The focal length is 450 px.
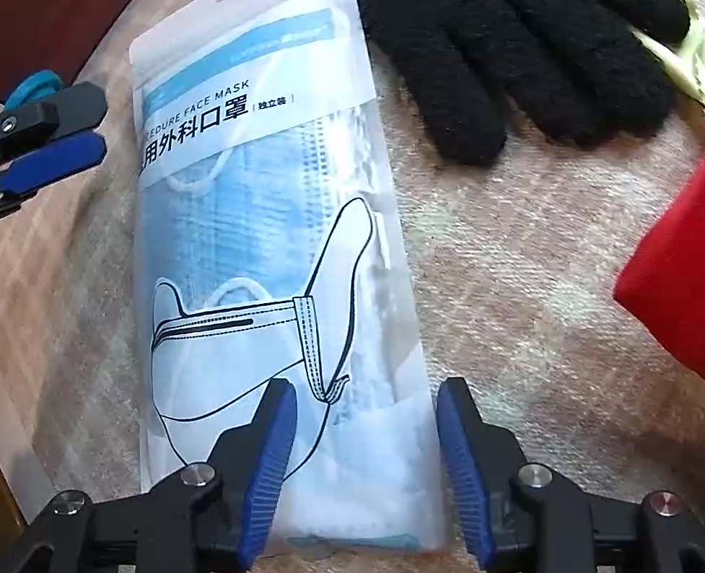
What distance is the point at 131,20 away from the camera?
250mm

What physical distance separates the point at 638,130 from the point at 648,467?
3.98 inches

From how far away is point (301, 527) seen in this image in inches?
4.47

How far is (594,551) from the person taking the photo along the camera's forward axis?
0.179 ft

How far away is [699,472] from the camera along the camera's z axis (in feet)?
0.29

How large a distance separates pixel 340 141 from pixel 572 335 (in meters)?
0.09

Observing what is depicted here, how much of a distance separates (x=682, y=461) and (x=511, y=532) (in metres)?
0.07

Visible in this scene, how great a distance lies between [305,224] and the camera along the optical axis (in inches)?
5.29

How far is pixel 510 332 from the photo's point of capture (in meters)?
0.12

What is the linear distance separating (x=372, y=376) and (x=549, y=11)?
0.411 feet

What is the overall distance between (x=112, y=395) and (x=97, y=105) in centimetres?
12.8

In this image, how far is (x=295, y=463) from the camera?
0.12m

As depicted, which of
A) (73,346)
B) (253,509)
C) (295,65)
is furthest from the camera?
(73,346)

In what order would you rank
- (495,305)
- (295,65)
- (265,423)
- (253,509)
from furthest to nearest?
(295,65) > (495,305) > (265,423) > (253,509)

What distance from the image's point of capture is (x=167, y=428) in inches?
5.49

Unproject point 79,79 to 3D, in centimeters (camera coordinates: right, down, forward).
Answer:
(-21.0, -15.6, 26.6)

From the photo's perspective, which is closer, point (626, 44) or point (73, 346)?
point (626, 44)

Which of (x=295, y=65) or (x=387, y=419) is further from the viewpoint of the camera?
(x=295, y=65)

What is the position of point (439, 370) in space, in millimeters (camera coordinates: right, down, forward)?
(25, 25, 127)

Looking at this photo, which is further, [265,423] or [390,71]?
[390,71]

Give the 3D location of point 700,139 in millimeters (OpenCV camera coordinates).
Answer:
(109, -46, 103)

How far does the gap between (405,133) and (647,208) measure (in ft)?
0.27

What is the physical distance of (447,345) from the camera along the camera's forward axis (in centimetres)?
12.7
